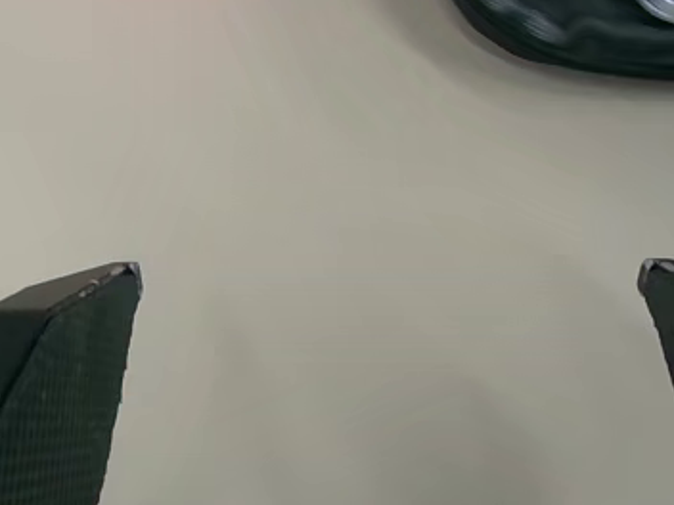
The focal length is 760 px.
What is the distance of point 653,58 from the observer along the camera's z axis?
195 millimetres

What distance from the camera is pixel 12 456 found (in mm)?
65

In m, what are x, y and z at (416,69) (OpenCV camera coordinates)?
(0.023, -0.053, 0.213)

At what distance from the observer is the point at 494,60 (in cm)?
21.4

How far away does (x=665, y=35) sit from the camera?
0.629 ft

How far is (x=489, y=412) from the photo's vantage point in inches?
4.92

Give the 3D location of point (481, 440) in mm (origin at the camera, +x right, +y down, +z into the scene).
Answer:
(24, 31, 122)

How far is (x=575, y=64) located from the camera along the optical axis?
0.201 m

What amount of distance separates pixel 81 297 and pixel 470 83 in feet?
0.500

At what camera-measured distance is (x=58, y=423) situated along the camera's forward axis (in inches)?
2.91

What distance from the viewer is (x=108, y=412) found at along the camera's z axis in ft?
0.297

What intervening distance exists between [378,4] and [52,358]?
18.3 cm

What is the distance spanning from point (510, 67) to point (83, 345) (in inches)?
6.45

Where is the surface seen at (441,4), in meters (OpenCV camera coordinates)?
(0.032, -0.077, 0.228)

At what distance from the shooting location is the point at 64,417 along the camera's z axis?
2.98 inches
